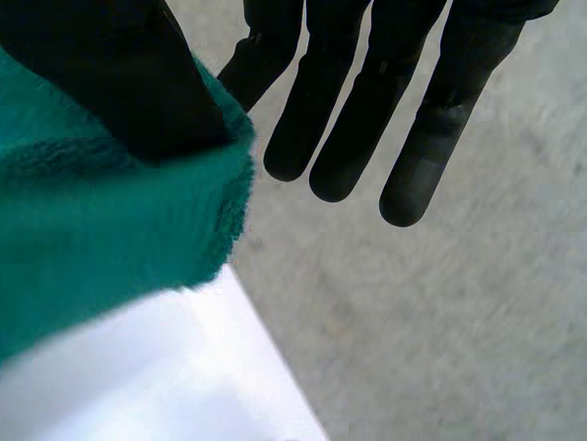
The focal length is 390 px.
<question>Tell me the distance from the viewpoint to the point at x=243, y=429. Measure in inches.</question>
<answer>approximately 22.0 in</answer>
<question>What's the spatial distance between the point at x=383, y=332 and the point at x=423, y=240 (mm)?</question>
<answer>approximately 182 mm</answer>
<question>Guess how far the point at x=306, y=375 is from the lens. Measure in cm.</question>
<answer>approximately 75.9 cm</answer>
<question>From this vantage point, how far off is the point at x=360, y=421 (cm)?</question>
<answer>approximately 73.7 cm</answer>
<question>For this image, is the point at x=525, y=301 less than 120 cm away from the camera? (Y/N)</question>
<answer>Y</answer>
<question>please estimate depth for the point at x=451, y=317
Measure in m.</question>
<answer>approximately 0.669 m</answer>
